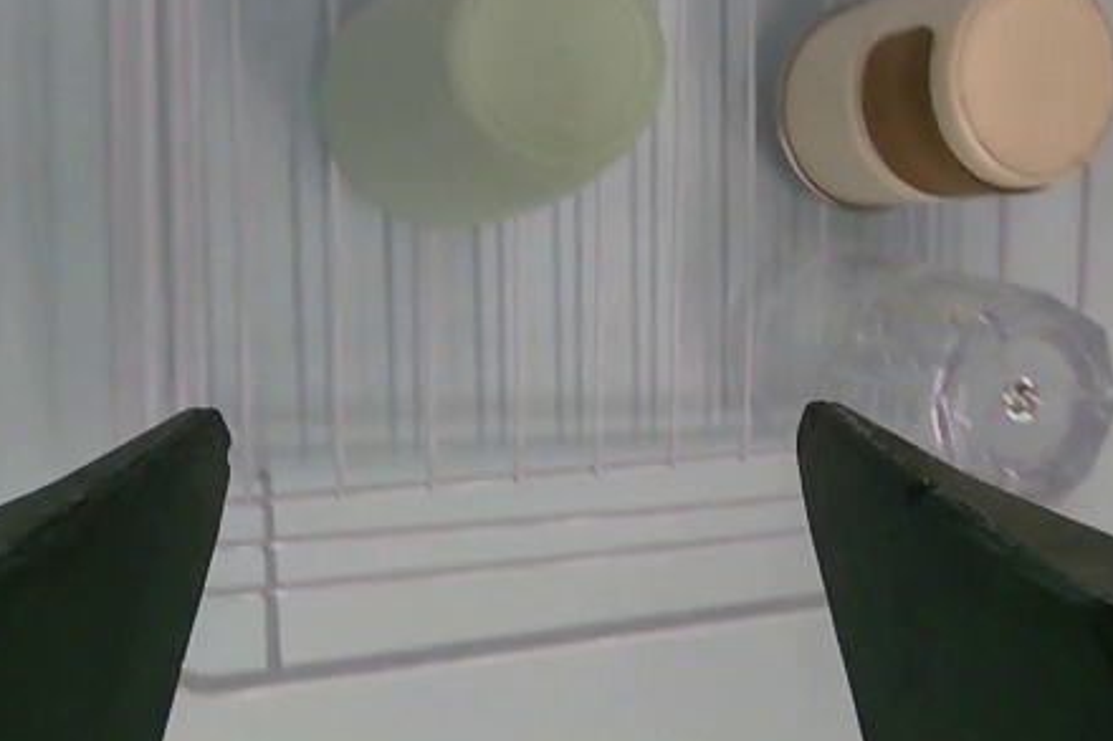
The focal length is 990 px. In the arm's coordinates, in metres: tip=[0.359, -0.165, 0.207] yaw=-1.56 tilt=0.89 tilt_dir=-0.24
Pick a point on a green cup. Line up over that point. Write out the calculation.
Green cup: at (499, 77)
Going straight down, the gripper lands at: (351, 348)
Offset right in the picture ≈ 0.017 m
Offset up in the picture ≈ 0.067 m
Picture right, in the arm's axes = (cos(yaw), sin(yaw)) = (cos(-1.56), sin(-1.56)) = (0.011, -1.000)
Picture up, in the arm's axes = (-sin(yaw), cos(yaw)) = (1.000, 0.011)
Move = offset right × picture right + offset up × picture up = 0.017 × (0.011, -1.000) + 0.067 × (1.000, 0.011) = (0.067, -0.016) m
Target = tip + move = (0.359, -0.165) + (0.067, -0.016) = (0.426, -0.181) m
Length of the move = √(0.067² + (-0.016)²) = 0.069 m
Lined up to begin with (within 0.02 m)? 0.069 ≥ 0.02, so no
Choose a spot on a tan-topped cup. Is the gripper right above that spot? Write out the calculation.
Tan-topped cup: at (932, 94)
Going straight down, the gripper lands at: (351, 348)
Offset right in the picture ≈ 0.157 m
Offset up in the picture ≈ 0.076 m
Picture right, in the arm's axes = (cos(yaw), sin(yaw)) = (cos(-1.56), sin(-1.56)) = (0.011, -1.000)
Picture up, in the arm's axes = (-sin(yaw), cos(yaw)) = (1.000, 0.011)
Move = offset right × picture right + offset up × picture up = 0.157 × (0.011, -1.000) + 0.076 × (1.000, 0.011) = (0.078, -0.156) m
Target = tip + move = (0.359, -0.165) + (0.078, -0.156) = (0.437, -0.321) m
Length of the move = √(0.078² + (-0.156)²) = 0.174 m
Lined up (within 0.02 m)? 0.174 ≥ 0.02, so no
